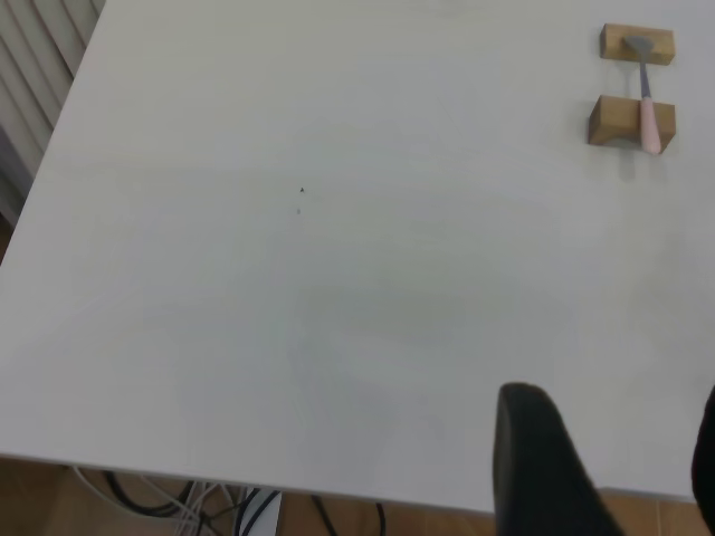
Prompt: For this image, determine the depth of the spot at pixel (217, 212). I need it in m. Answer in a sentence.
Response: Looking through the camera, the spot at pixel (217, 212) is about 0.55 m away.

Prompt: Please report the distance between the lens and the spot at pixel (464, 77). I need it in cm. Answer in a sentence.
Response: From the lens, the spot at pixel (464, 77) is about 61 cm away.

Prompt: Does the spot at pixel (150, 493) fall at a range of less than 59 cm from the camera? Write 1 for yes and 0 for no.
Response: 0

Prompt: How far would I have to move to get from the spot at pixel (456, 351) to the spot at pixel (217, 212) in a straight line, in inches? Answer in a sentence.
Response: The actual distance between the spot at pixel (456, 351) and the spot at pixel (217, 212) is close to 9 in.

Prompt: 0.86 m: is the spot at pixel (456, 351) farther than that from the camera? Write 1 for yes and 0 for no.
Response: 0

